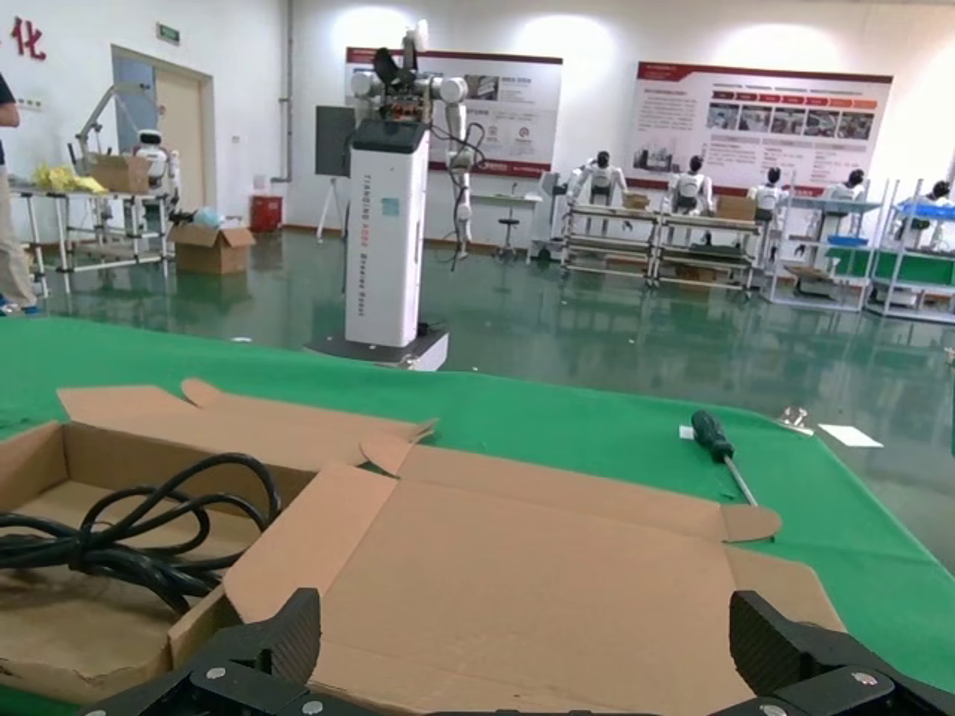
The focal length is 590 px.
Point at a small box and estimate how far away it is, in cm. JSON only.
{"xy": [734, 208], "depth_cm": 618.1}
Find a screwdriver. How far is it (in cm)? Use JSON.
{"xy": [708, 431], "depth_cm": 65.9}
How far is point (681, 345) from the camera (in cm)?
424.5
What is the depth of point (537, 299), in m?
5.160
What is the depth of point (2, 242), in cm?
328.6
